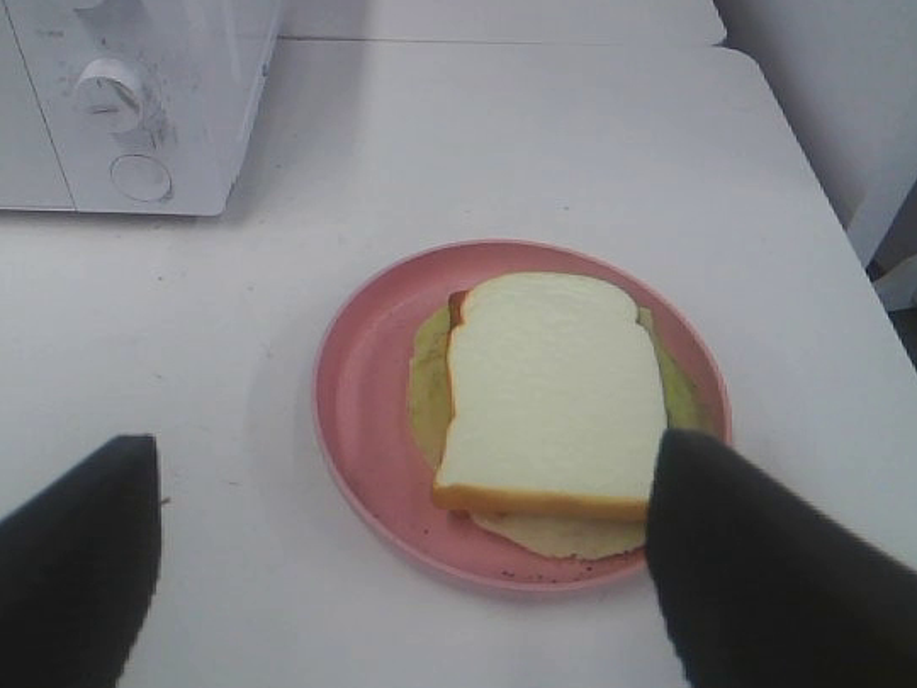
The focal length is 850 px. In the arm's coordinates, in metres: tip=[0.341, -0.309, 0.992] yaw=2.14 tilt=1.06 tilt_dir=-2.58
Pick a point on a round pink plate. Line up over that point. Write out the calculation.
Round pink plate: pixel (364, 408)
Where the gripper would land: below the image
Error right in the image ≈ -0.010 m
Error up in the image ≈ 0.179 m
Image right, in the arm's axes = (cos(yaw), sin(yaw)) = (cos(2.14), sin(2.14)) = (-0.539, 0.842)
Image up, in the arm's axes = (-sin(yaw), cos(yaw)) = (-0.842, -0.539)
Move = error right × image right + error up × image up = -0.010 × (-0.539, 0.842) + 0.179 × (-0.842, -0.539) = (-0.145, -0.105) m
New position = tip + move = (0.341, -0.309) + (-0.145, -0.105) = (0.196, -0.414) m
Distance to move = √((-0.145)² + (-0.105)²) = 0.179 m
Lined up to begin with (within 0.02 m)? 0.179 ≥ 0.02, so no
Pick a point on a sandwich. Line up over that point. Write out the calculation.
Sandwich: pixel (551, 391)
Where the gripper would land: below the image
Error right in the image ≈ 0.078 m
Error up in the image ≈ 0.161 m
Image right, in the arm's axes = (cos(yaw), sin(yaw)) = (cos(2.14), sin(2.14)) = (-0.539, 0.842)
Image up, in the arm's axes = (-sin(yaw), cos(yaw)) = (-0.842, -0.539)
Move = error right × image right + error up × image up = 0.078 × (-0.539, 0.842) + 0.161 × (-0.842, -0.539) = (-0.178, -0.021) m
New position = tip + move = (0.341, -0.309) + (-0.178, -0.021) = (0.163, -0.330) m
Distance to move = √((-0.178)² + (-0.021)²) = 0.179 m
Lined up to begin with (within 0.02 m)? 0.179 ≥ 0.02, so no
